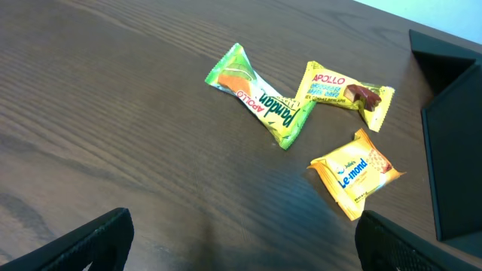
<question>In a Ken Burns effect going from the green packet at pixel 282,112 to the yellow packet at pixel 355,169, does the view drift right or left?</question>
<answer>Right.</answer>
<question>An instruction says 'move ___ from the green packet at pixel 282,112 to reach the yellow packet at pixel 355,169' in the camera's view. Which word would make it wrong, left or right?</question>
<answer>Left.</answer>
